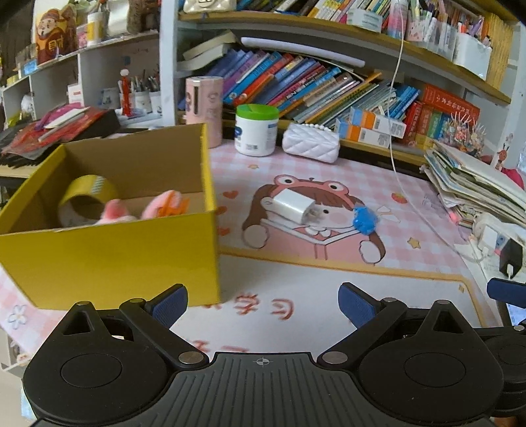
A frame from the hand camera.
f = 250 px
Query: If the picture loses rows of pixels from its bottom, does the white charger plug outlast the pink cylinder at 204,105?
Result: no
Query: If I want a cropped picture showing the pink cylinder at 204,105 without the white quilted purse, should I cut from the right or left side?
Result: right
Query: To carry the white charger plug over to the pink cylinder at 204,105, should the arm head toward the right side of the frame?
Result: no
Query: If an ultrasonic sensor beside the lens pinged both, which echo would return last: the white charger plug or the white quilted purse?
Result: the white quilted purse
